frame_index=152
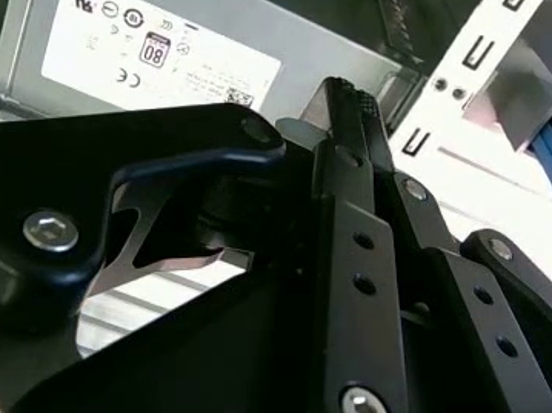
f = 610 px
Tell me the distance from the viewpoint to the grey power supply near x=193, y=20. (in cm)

20.3 cm

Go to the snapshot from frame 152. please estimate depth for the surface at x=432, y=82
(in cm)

19.5 cm

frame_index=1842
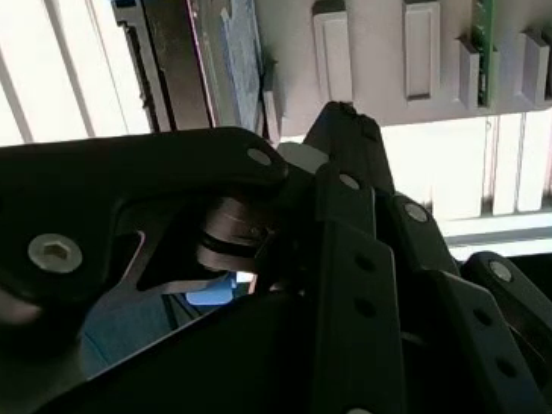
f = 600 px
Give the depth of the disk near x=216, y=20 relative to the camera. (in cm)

19.2 cm

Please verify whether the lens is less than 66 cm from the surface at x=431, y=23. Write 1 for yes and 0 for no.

1

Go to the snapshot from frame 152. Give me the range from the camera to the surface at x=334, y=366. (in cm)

6.8 cm

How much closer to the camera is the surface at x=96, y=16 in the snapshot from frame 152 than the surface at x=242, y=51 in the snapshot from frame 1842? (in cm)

3.6 cm

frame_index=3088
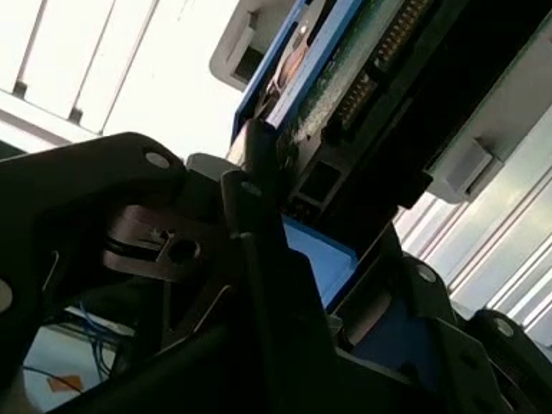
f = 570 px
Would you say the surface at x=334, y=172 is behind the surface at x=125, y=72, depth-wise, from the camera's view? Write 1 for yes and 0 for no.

0

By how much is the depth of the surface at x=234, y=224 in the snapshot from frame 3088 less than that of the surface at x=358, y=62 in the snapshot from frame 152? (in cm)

10.2 cm

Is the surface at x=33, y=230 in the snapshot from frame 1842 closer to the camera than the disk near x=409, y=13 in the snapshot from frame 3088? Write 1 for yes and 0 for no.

1

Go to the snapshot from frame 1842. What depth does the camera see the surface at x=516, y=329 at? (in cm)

11.0 cm

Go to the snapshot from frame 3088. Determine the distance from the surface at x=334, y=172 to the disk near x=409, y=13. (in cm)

3.9 cm

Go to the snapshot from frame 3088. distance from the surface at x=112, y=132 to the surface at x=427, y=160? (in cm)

30.0 cm

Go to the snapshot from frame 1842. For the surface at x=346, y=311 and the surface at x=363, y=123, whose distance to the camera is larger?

The surface at x=363, y=123

